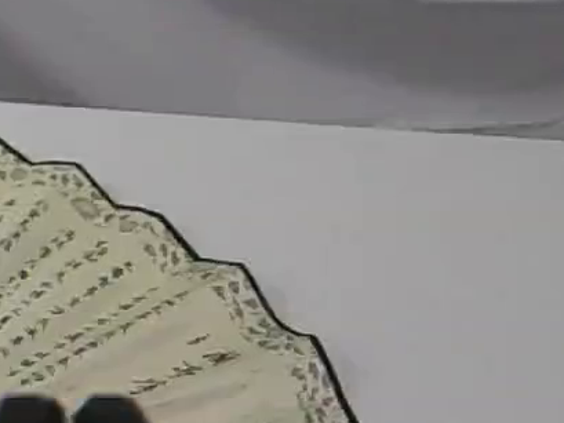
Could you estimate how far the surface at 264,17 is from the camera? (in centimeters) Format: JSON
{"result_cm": 171.3}

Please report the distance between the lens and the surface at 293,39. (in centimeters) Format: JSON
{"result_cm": 174.8}

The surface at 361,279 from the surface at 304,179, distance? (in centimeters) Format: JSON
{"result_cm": 8.2}

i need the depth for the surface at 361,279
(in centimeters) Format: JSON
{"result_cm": 70.3}

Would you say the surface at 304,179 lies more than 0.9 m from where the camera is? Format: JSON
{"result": false}

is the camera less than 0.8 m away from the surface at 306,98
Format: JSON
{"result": false}

